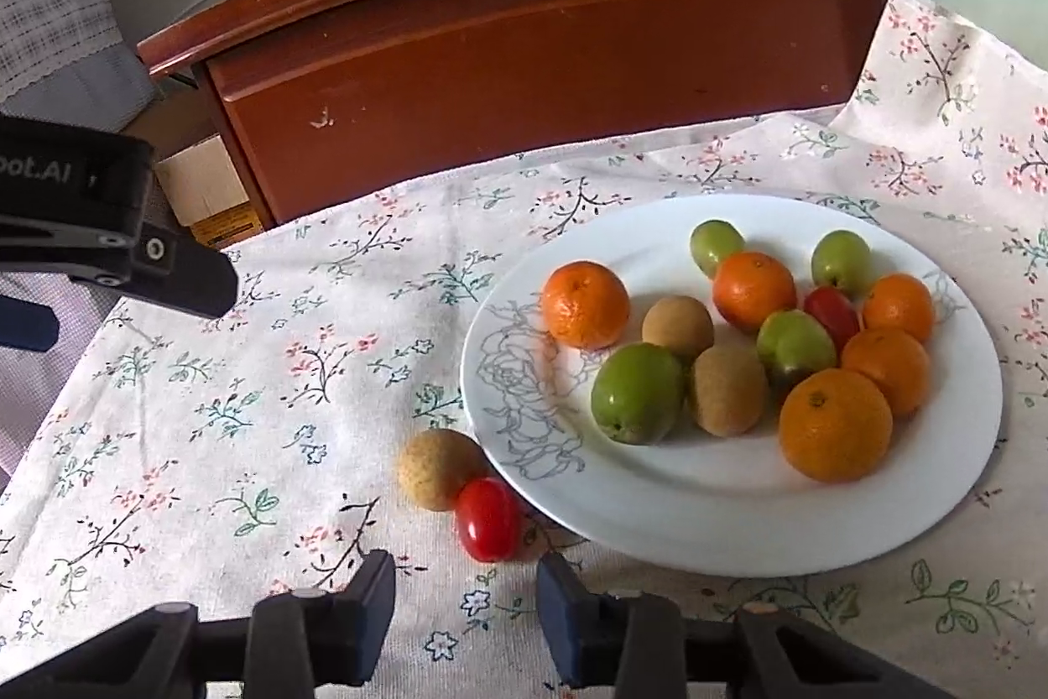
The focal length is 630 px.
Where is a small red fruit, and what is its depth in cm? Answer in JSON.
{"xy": [827, 303], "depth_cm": 19.5}
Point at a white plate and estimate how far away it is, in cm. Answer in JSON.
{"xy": [691, 500], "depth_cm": 17.4}
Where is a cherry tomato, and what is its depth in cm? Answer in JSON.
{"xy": [487, 508], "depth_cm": 18.4}
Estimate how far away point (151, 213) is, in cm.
52.5
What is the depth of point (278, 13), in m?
0.290
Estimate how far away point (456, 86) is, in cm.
33.8
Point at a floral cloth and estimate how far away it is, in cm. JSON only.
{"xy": [207, 462], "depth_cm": 26.3}
